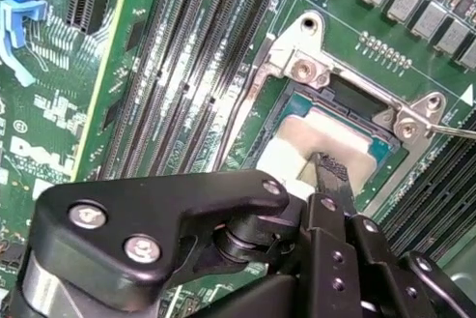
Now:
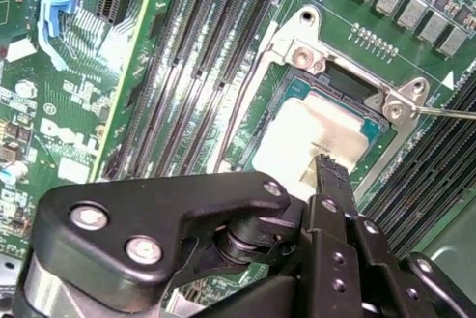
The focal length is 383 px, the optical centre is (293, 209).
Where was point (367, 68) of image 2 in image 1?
[376, 81]
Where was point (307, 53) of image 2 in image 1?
[309, 66]
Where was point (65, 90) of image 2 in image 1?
[36, 106]
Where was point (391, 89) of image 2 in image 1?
[403, 105]
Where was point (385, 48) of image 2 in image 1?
[397, 60]
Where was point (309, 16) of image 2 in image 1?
[311, 24]
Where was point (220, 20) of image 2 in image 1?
[210, 28]
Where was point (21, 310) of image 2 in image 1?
on the gripper
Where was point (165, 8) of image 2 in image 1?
[145, 15]
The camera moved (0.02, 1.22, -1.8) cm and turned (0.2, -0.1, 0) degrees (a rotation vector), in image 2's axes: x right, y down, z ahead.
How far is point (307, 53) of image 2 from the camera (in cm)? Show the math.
Same point in image 1: (309, 66)
Lens distortion: small
With the camera's turn undone = (309, 66) rotated by (-0.2, 0.1, 0) degrees = (310, 68)
Disparity in y = 68 - 53 = 15 px
Pixels from centre = 68 - 209 = -141 px
Depth = (focal length * move down - pixels from centre * move ahead) / disparity = (383 * 1.22 - (-141) * (-1.8)) / 15 = (467.26 - 253.8) / 15 = 213.46 / 15 = 14.2 cm
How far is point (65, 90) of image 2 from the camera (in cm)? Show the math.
Same point in image 1: (36, 106)
Lens distortion: small
With the camera's turn undone = (36, 106) rotated by (-0.2, 0.1, 0) degrees = (37, 108)
Disparity in x = 37 - 65 = -28 px
Pixels from centre = 37 - 293 = -256 px
Depth = (focal length * move right - pixels from centre * move ahead) / disparity = (383 * 0.02 - (-256) * (-1.8)) / (-28) = (7.66 - 460.8) / (-28) = -453.14 / (-28) = 16.2 cm
